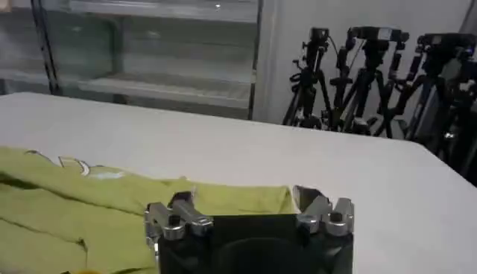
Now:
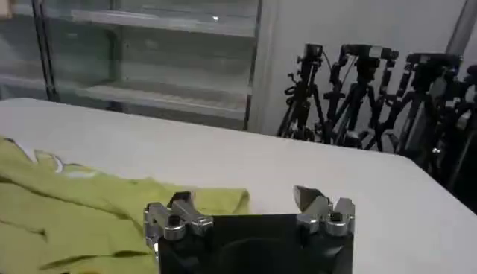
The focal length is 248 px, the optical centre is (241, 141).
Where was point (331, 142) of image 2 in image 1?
[338, 130]
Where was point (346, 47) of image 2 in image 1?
[353, 30]
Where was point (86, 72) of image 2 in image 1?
[88, 65]
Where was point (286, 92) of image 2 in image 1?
[291, 79]
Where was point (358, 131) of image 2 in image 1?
[367, 117]
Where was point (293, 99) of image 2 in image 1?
[298, 86]
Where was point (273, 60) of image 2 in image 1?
[277, 47]
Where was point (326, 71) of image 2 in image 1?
[332, 56]
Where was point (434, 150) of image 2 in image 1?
[447, 135]
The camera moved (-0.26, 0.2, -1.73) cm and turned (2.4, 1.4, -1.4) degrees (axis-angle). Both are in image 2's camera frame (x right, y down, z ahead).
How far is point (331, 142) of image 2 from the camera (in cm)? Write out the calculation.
Same point in image 1: (338, 130)
Lens distortion: small
With the camera's turn undone = (338, 130) rotated by (-2.4, -1.4, 1.4) degrees = (331, 143)
Shift in y = 143 − 142 = 1 px, too small to triangulate
Depth by eye ≈ 120.7 cm
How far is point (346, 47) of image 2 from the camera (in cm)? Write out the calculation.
Same point in image 1: (353, 30)
Lens distortion: small
With the camera's turn undone = (353, 30) rotated by (-2.4, -1.4, 1.4) degrees = (346, 46)
Shift in y = 46 − 47 = -1 px, too small to triangulate
Depth by eye ≈ 109.3 cm
